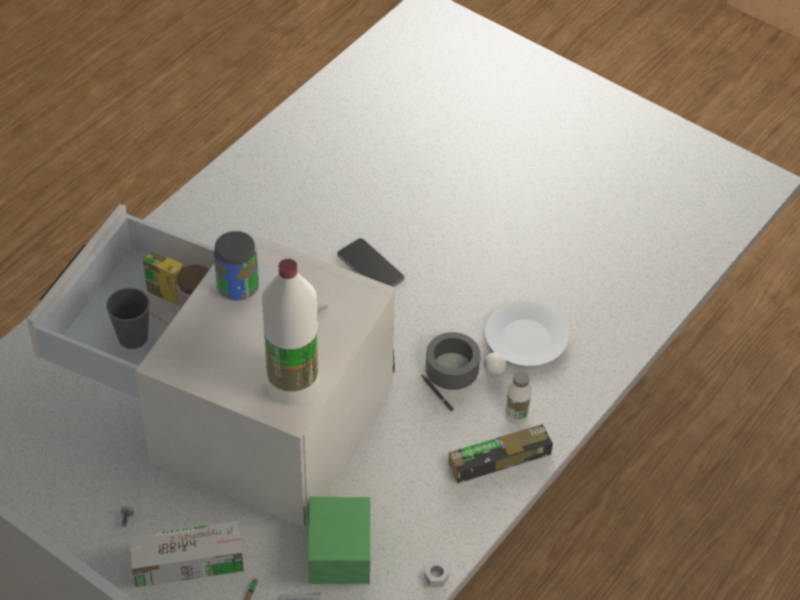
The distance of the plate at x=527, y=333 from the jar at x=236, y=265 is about two feet.
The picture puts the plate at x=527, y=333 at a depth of eleven feet.
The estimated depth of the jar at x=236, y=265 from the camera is ten feet.
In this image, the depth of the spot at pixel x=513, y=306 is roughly eleven feet.
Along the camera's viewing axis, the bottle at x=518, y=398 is ten feet out.
